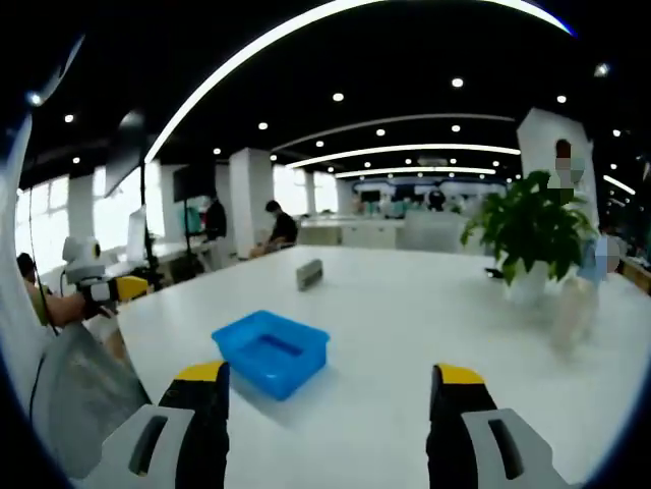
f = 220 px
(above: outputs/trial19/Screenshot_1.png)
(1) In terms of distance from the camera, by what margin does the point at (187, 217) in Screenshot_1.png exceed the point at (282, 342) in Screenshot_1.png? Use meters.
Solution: about 1.311 metres
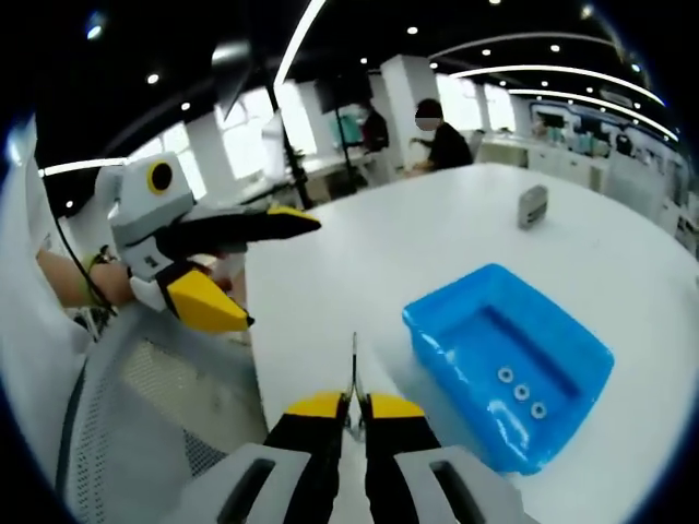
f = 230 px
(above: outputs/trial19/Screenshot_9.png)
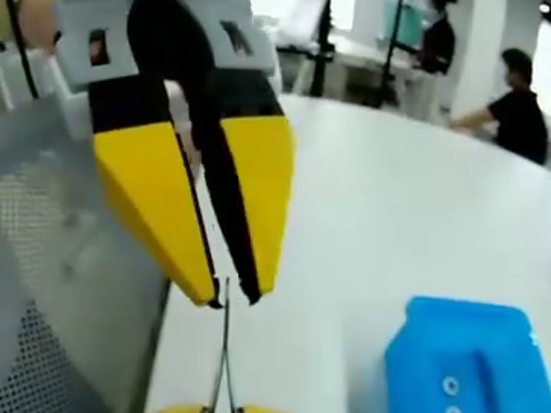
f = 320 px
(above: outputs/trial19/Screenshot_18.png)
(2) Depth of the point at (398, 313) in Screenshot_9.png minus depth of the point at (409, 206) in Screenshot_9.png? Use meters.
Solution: about -0.291 metres
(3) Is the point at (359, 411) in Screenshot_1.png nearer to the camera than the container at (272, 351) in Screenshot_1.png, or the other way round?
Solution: the point at (359, 411) in Screenshot_1.png
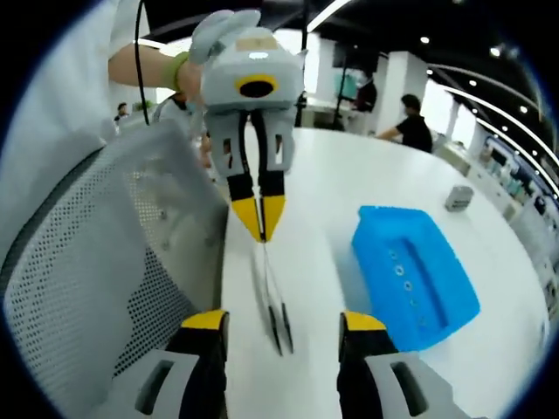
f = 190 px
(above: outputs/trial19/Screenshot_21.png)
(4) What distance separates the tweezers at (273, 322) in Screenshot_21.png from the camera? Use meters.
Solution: about 0.149 metres
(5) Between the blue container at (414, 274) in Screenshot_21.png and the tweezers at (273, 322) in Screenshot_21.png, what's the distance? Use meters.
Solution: about 0.185 metres
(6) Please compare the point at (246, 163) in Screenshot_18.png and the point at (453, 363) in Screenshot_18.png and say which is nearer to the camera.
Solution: the point at (246, 163) in Screenshot_18.png
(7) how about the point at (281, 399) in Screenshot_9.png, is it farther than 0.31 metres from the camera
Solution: no
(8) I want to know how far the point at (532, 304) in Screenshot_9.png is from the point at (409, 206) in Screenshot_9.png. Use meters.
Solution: about 0.442 metres
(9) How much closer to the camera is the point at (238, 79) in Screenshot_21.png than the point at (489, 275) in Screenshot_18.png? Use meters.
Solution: 0.214 metres
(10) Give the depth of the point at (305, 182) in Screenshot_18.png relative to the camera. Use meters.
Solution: about 0.380 metres
